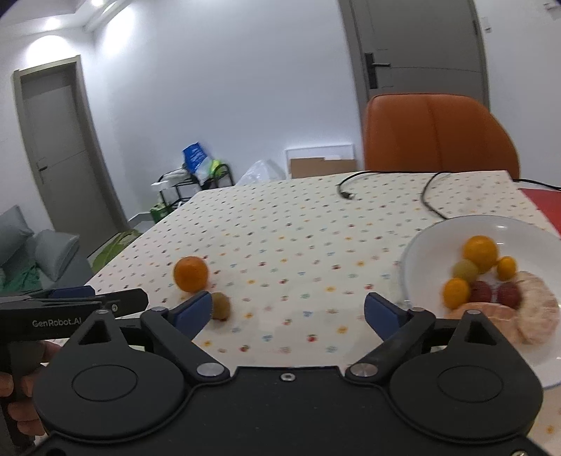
- Quick one: the small fruit at (x=221, y=305) or pixel (x=211, y=201), which is farther out from the camera? Answer in a sentence.
- Between pixel (x=211, y=201) and the small fruit at (x=221, y=305), the greater distance from the camera belongs to pixel (x=211, y=201).
- Estimate how far from the lens the white plate at (x=431, y=239) is. Roughly is fine. Answer in a sentence.
- The camera sees the white plate at (x=431, y=239) at a depth of 227 mm.
- What distance is pixel (x=220, y=125) from the camera at? Roughly is fine. Answer in a sentence.
- Seen from the camera, pixel (x=220, y=125) lies at a depth of 1794 mm.
- What's the camera depth reading for pixel (x=75, y=280)? Roughly is fine. Tell me briefly.
- Pixel (x=75, y=280) is at a depth of 1162 mm.
- Which of pixel (x=268, y=148) and pixel (x=122, y=427) is at the front, depth-wise? Answer in a sentence.
- Weighing pixel (x=268, y=148) against pixel (x=122, y=427) for camera distance, the nearer is pixel (x=122, y=427).
- What distance separates pixel (x=202, y=69) from the camera? Roughly is fine. Answer in a sentence.
- From where the picture was taken, pixel (x=202, y=69) is about 1591 mm away.
- please estimate depth for pixel (x=135, y=112)
Roughly is fine. Tell me briefly.
- Looking through the camera, pixel (x=135, y=112) is about 1931 mm away.
- Can you measure the white plate at (x=431, y=239) to the small fruit at (x=221, y=305)? Roughly is fine. Answer in a sentence.
- The actual distance between the white plate at (x=431, y=239) and the small fruit at (x=221, y=305) is close to 210 mm.
